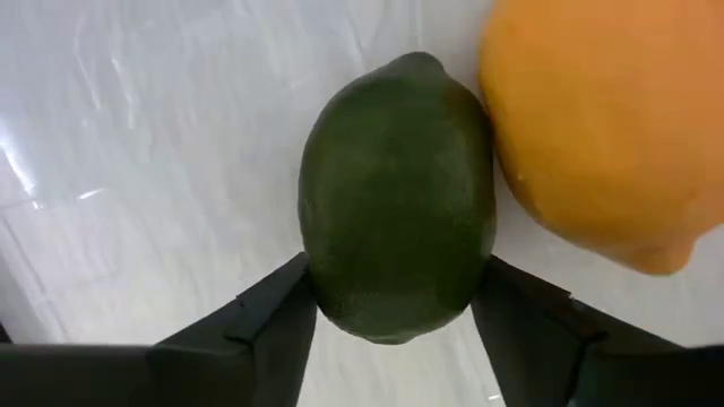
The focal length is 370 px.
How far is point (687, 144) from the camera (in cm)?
6.8
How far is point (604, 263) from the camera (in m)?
0.12
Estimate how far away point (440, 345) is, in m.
0.14
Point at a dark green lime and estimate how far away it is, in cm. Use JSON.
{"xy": [395, 193], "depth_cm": 8.1}
